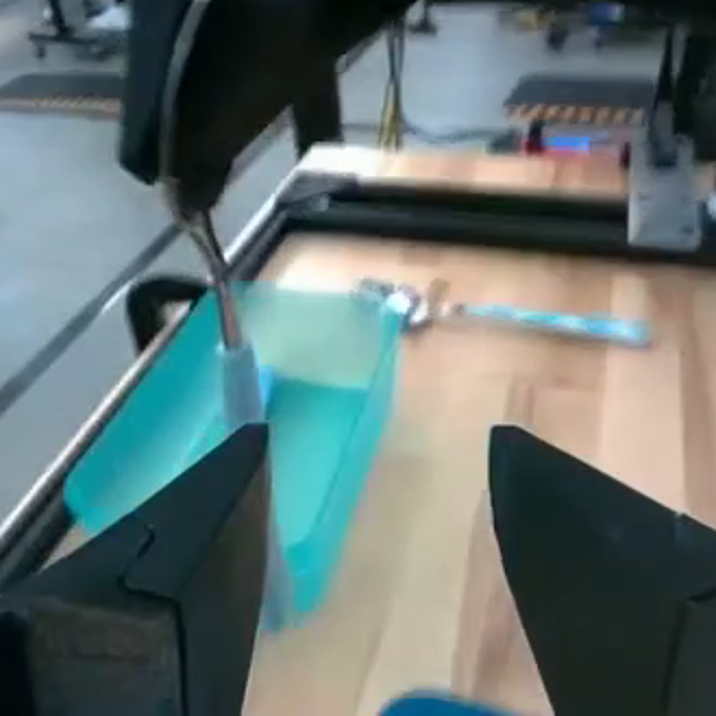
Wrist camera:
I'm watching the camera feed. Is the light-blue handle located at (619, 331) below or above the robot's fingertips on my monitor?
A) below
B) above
B) above
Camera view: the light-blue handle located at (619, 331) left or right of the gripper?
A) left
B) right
B) right
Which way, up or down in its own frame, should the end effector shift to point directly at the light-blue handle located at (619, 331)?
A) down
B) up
A) down
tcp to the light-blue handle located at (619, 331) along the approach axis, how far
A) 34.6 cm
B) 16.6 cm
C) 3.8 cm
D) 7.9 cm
A) 34.6 cm
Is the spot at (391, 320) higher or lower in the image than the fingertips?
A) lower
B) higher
B) higher
